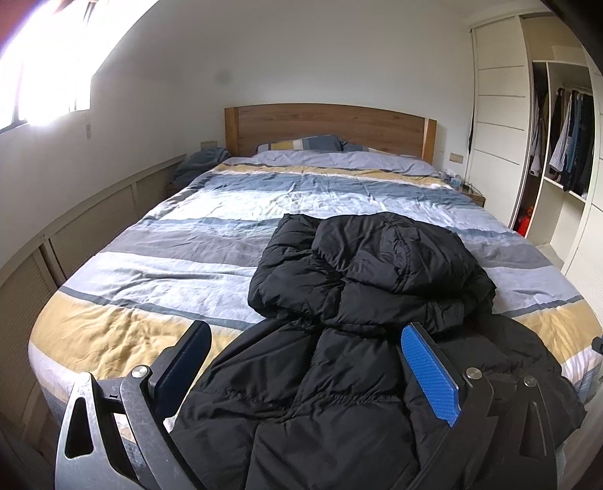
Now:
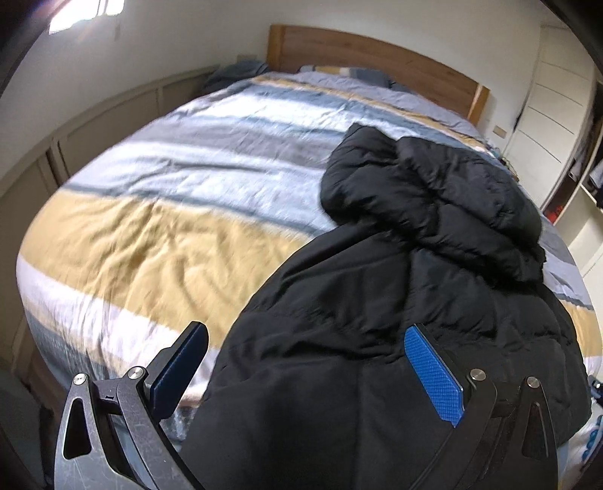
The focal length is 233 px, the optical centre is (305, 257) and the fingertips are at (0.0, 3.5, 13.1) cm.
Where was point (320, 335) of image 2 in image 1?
[230, 404]
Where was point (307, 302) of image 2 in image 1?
[224, 384]
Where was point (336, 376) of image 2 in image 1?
[237, 430]
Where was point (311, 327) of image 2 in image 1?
[225, 399]
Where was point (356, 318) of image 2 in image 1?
[260, 393]
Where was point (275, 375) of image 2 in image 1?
[201, 428]
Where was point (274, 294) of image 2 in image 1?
[207, 379]
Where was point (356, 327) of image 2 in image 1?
[260, 399]
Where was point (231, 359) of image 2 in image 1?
[181, 420]
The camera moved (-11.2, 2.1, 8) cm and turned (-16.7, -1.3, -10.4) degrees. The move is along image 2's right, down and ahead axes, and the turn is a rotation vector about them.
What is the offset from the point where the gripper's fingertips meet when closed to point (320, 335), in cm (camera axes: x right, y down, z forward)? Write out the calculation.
Same point in image 1: (230, 404)
Lens distortion: too large to triangulate
Estimated depth ≈ 17.5 cm
Right of the camera ≈ 1.1 cm
Down from the camera ≈ 6.2 cm
From the fingertips = (right, down, depth) - fingertips = (1.1, 6.2, 17.5) - (0.0, 3.5, 13.1) = (1.1, 2.7, 4.4) cm
Would closing now pinch that exact spot? no
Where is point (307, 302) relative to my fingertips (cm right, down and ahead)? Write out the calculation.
Same point in image 1: (224, 384)
Lens distortion: too large to triangulate
Estimated depth ≈ 19.3 cm
Right of the camera = (x - centre x) · depth / focal length = (307 - 305) · 19.3 / 233 = 0.2 cm
Down from the camera = (y - centre y) · depth / focal length = (302 - 257) · 19.3 / 233 = 3.7 cm
From the fingertips = (right, down, depth) - fingertips = (0.2, 3.7, 19.3) - (0.0, 3.5, 13.1) = (0.2, 0.2, 6.2) cm
Would closing now pinch that exact spot? no
